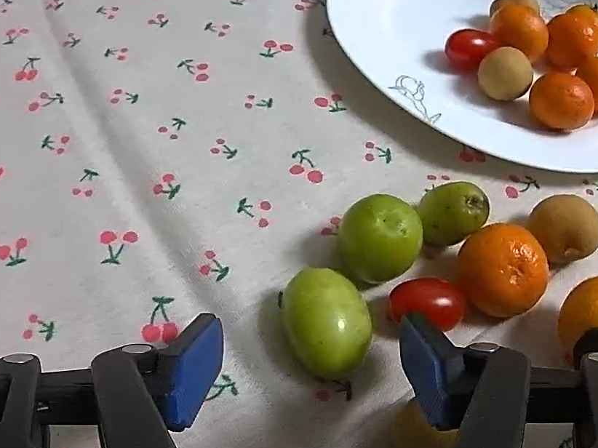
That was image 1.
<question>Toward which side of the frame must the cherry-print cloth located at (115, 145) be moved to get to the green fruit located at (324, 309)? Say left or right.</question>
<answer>right</answer>
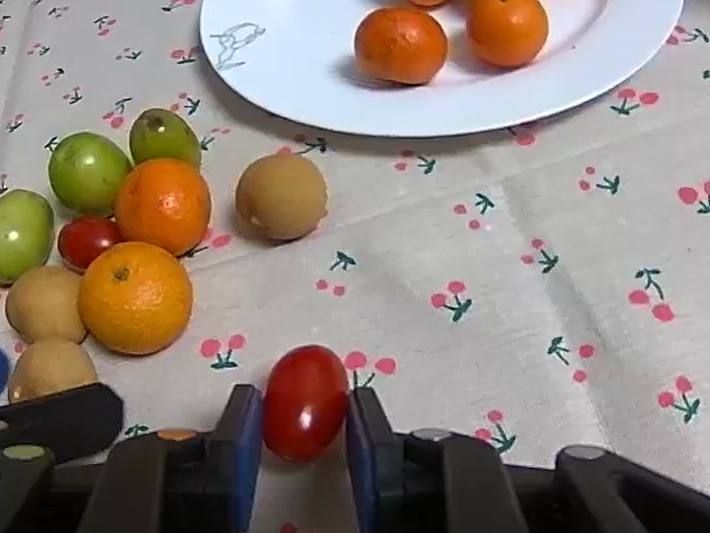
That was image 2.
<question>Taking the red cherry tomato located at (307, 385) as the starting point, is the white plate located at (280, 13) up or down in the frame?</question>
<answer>up</answer>
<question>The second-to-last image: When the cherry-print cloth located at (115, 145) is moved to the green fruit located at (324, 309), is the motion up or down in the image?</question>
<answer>down</answer>
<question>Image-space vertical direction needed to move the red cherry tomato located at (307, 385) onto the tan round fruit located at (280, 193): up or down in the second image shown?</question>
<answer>up</answer>
